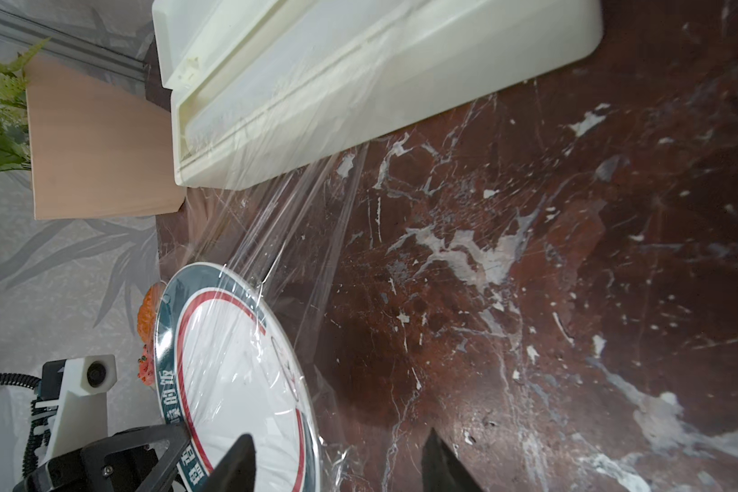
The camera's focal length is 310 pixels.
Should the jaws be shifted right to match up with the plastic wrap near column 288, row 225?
Nope.
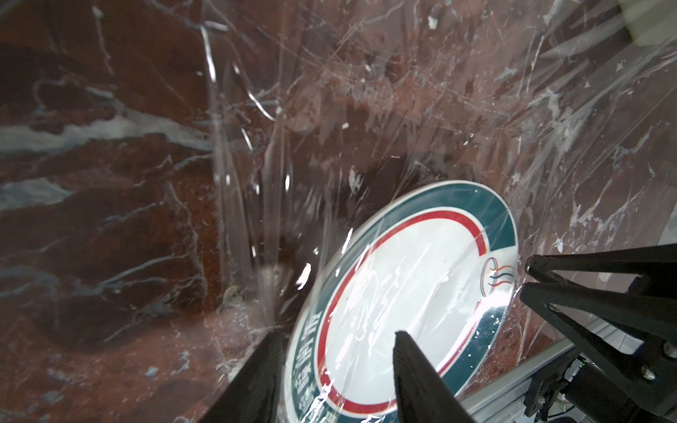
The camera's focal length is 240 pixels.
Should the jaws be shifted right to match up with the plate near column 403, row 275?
Yep.
